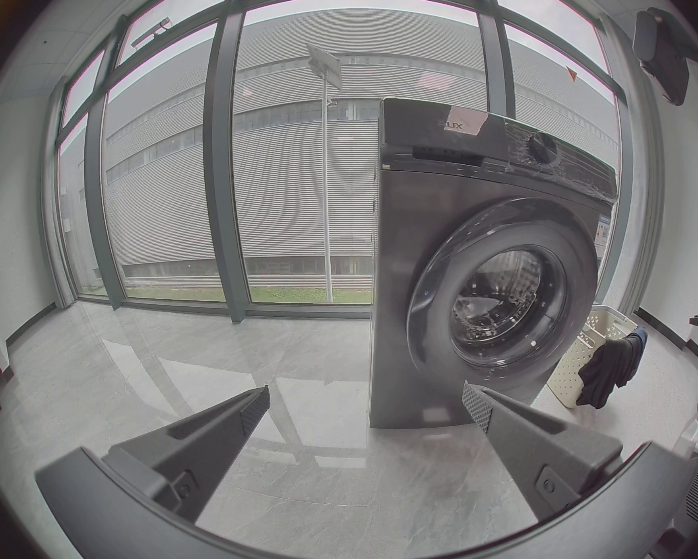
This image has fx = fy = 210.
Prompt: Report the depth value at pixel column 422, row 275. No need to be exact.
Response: 0.34 metres

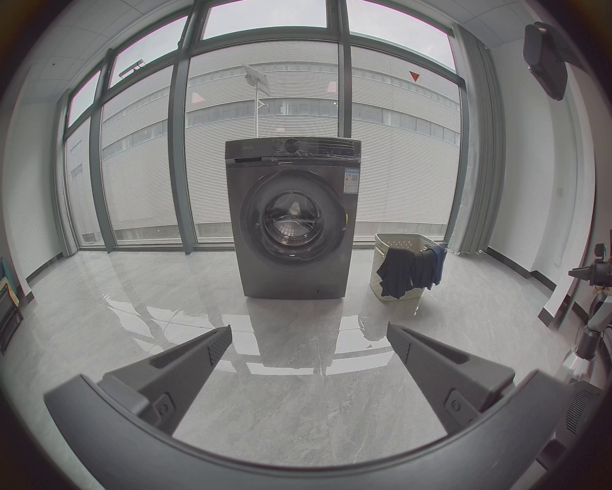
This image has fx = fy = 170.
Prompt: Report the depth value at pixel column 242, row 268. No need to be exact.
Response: 0.85 metres

